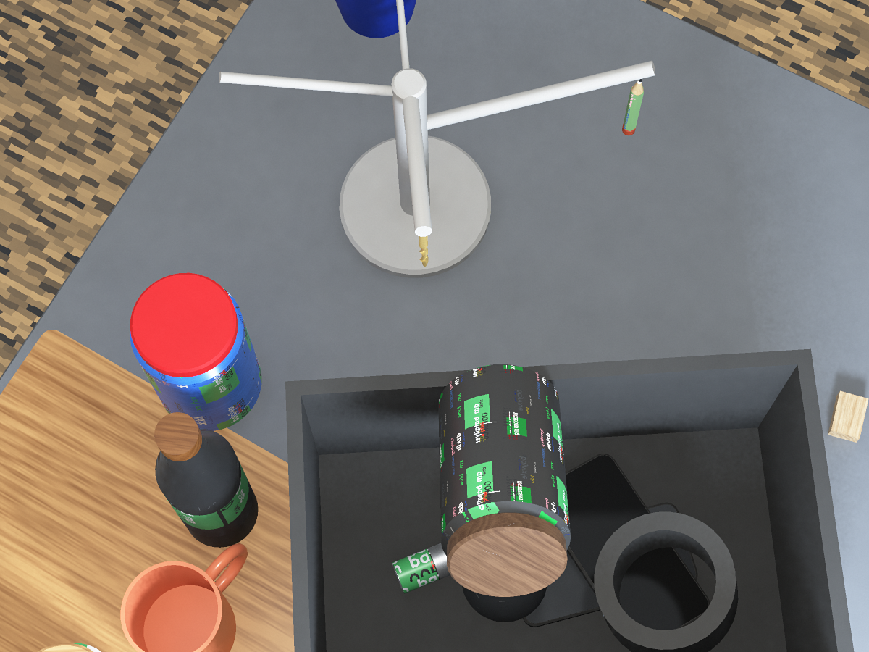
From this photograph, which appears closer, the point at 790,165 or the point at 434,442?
the point at 434,442

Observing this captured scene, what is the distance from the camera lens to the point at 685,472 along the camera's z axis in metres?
1.357

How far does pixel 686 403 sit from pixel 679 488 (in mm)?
95

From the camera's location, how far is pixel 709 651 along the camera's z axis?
4.296ft

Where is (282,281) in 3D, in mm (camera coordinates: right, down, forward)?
(-128, -38, 1418)

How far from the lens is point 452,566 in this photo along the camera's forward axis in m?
1.123

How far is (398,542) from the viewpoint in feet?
4.397

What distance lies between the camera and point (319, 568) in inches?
50.90

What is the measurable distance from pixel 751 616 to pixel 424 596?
257 mm

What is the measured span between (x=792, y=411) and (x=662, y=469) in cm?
15.4

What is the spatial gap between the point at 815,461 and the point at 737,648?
201mm

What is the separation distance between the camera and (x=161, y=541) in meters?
1.345

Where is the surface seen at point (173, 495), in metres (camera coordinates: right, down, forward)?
(-0.187, 0.122, 1.207)

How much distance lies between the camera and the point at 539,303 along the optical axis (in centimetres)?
140.9

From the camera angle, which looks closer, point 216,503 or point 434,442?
point 216,503

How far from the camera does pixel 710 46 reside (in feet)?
4.879

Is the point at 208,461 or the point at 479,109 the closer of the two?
the point at 208,461
